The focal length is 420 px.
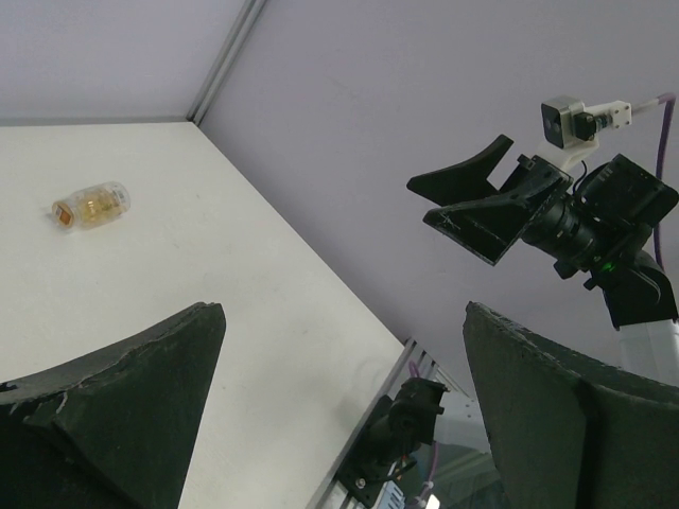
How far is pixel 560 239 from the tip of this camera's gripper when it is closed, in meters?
0.35

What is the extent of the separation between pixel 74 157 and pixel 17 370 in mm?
378

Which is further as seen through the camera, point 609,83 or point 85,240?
point 609,83

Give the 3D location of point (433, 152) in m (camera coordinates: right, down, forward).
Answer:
(0.180, -0.206, 0.802)

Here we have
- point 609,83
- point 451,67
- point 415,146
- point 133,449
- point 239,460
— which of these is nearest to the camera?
point 133,449

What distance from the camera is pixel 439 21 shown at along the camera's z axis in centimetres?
72.9

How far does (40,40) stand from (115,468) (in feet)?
2.42

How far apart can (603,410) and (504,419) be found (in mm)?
45

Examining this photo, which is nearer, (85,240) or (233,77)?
(85,240)

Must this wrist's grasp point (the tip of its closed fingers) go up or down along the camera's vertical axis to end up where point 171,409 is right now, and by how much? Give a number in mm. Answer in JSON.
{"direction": "down", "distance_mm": 21}

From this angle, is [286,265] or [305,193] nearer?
[286,265]

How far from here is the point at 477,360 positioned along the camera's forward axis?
13.0 centimetres

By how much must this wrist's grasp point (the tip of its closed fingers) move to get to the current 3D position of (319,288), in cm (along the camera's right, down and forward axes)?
(-4.1, 4.3, 69.0)

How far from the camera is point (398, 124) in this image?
0.81m

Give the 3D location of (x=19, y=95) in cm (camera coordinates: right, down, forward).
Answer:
(-49.4, -25.1, 63.4)

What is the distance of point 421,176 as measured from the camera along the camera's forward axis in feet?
1.53

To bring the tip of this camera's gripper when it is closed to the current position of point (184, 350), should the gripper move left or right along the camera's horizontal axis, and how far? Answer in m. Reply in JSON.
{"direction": "left", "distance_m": 0.043}

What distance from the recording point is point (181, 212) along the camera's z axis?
736 millimetres

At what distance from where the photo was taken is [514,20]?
2.247 feet

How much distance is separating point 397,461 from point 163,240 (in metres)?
0.51

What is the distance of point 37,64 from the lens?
2.029 ft

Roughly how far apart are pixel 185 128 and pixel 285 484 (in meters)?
0.75

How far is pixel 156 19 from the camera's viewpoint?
71.3 cm

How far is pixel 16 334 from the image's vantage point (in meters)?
0.45

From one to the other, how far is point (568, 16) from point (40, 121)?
878 mm

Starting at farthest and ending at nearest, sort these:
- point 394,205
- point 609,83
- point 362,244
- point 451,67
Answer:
1. point 362,244
2. point 394,205
3. point 451,67
4. point 609,83

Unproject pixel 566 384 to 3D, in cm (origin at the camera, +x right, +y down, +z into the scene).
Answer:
(4.3, 2.4, 7.8)
